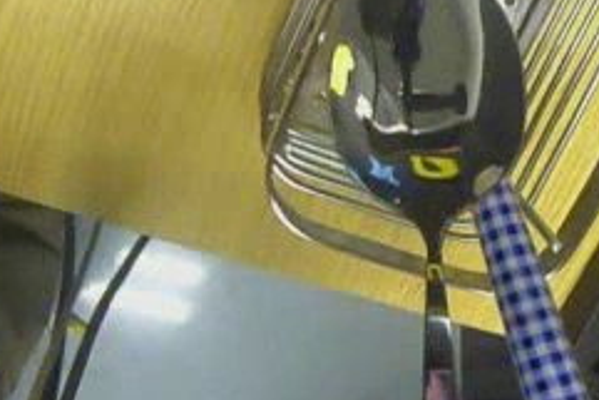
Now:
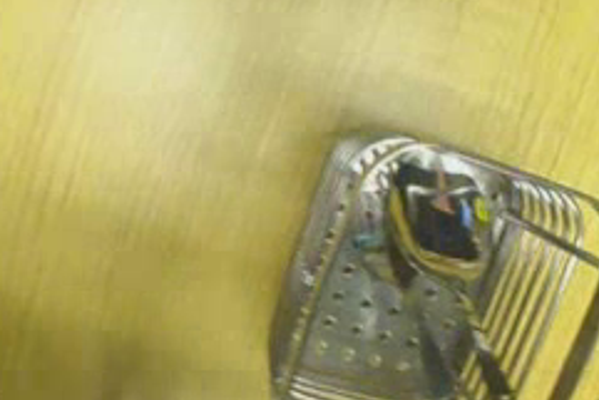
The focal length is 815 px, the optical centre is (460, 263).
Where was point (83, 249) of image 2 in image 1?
out of view
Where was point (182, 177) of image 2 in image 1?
out of view
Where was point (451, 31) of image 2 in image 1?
out of view
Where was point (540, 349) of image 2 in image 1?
[562, 136]
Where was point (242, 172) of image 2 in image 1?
out of view
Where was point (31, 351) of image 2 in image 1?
out of view
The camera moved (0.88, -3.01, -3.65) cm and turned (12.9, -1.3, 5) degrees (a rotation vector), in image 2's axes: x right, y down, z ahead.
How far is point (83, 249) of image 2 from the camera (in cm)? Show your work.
Same point in image 1: out of view, so can't triangulate
Depth ≈ 27.5 cm
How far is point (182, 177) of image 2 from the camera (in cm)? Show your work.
Same point in image 1: out of view, so can't triangulate
Depth ≈ 27.8 cm
